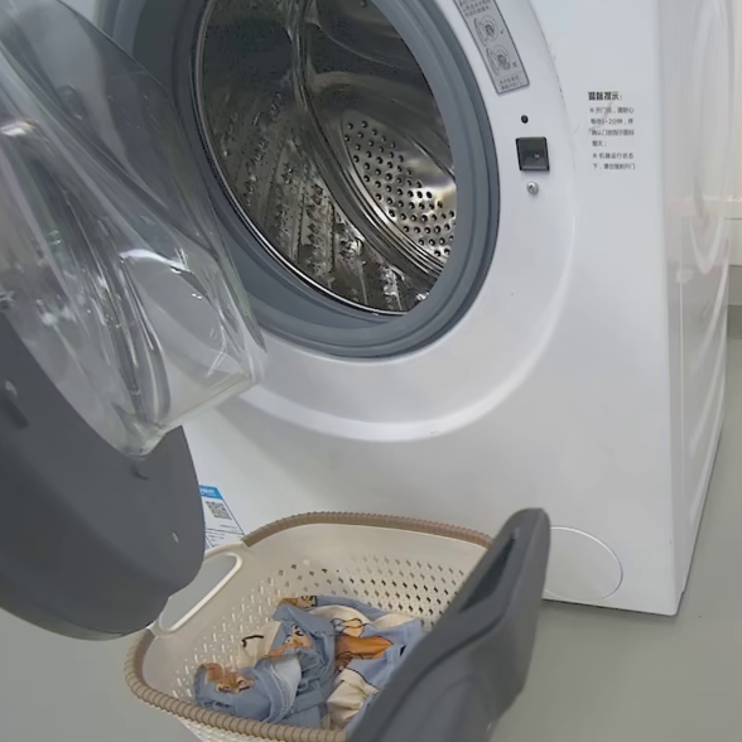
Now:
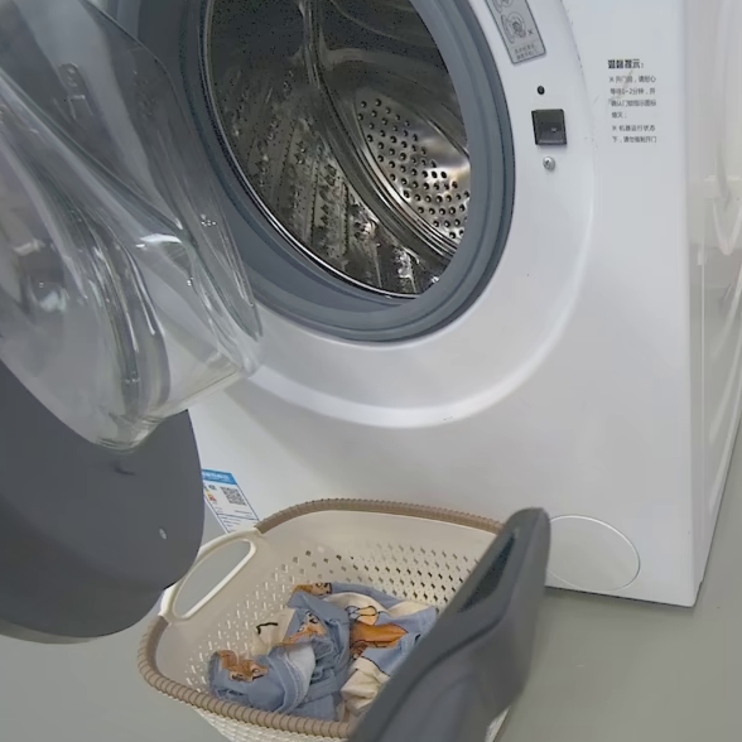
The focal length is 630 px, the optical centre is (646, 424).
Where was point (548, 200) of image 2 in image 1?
[532, 221]
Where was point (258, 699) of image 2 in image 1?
[244, 710]
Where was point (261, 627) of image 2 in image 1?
[247, 640]
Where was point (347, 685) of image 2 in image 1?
[333, 697]
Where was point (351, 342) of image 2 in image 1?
[338, 358]
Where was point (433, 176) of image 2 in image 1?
[418, 195]
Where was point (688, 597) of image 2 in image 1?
[671, 606]
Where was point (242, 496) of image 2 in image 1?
[228, 511]
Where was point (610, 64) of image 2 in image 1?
[590, 96]
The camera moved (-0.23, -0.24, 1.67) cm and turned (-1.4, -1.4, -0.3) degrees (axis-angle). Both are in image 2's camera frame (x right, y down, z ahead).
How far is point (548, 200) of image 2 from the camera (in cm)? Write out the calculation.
Match in image 1: (532, 221)
Lens distortion: small
With the camera's turn undone = (532, 221) rotated by (1.4, 1.4, 0.3) degrees = (548, 204)
Disparity in y = 204 - 200 = 4 px, too small to triangulate
Depth by eye ≈ 42.9 cm
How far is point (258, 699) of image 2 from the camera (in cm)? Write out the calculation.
Match in image 1: (244, 710)
Lens distortion: too large to triangulate
Depth by eye ≈ 48.0 cm
